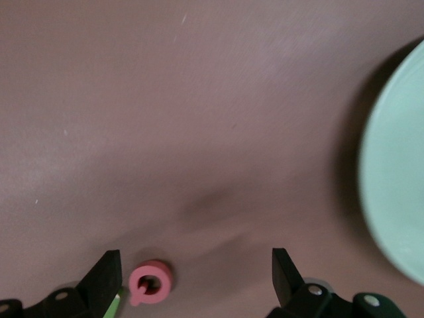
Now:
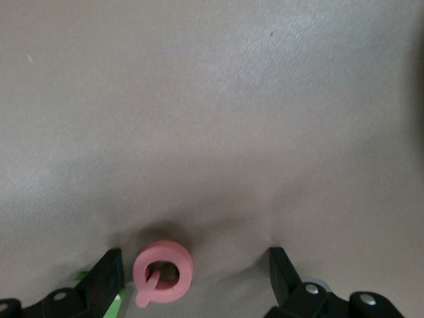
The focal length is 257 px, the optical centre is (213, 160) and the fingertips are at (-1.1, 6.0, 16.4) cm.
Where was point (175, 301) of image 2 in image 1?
[159, 302]
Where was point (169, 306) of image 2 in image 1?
[154, 306]
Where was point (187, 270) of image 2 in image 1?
[168, 282]
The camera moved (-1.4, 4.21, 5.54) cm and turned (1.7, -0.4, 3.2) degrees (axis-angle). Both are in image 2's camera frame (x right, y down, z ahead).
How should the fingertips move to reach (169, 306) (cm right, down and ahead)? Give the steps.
Same point in image 1: (154, 306)
Lens distortion: small
With the camera's turn undone = (154, 306) rotated by (-1.7, 0.4, -3.2) degrees = (163, 319)
Parallax in y = 319 - 306 = 13 px
Pixels from centre = 319 - 160 = 159 px
Depth = (focal length * move down - pixels from centre * move ahead) / parallax = (257 * 4.21 - 159 * 5.54) / 13 = (1081.97 - 880.86) / 13 = 201.11 / 13 = 15.5 cm
Right of the camera = (x - centre x) * depth / focal length = (169 - 213) * 15.5 / 257 = -2.7 cm
Down from the camera = (y - centre y) * depth / focal length = (306 - 160) * 15.5 / 257 = 8.8 cm
Offset = (right, down, depth) - fingertips = (-2.7, 8.8, 15.5) - (-1.1, 6.0, 16.4) = (-1.6, 2.8, -0.9) cm
Between the fingers? no
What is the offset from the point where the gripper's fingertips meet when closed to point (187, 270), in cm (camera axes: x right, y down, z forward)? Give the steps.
Same point in image 1: (168, 282)
Lens distortion: small
With the camera's turn undone = (168, 282) rotated by (-1.7, 0.4, -3.2) degrees = (176, 294)
Parallax in y = 294 - 270 = 24 px
Pixels from centre = 294 - 160 = 134 px
Depth = (focal length * move down - pixels from centre * move ahead) / parallax = (257 * 4.21 - 134 * 5.54) / 24 = (1081.97 - 742.36) / 24 = 339.61 / 24 = 14.2 cm
Right of the camera = (x - centre x) * depth / focal length = (187 - 213) * 14.2 / 257 = -1.4 cm
Down from the camera = (y - centre y) * depth / focal length = (270 - 160) * 14.2 / 257 = 6.1 cm
Offset = (right, down, depth) - fingertips = (-1.4, 6.1, 14.2) - (-1.1, 6.0, 16.4) = (-0.3, 0.1, -2.2) cm
Between the fingers? yes
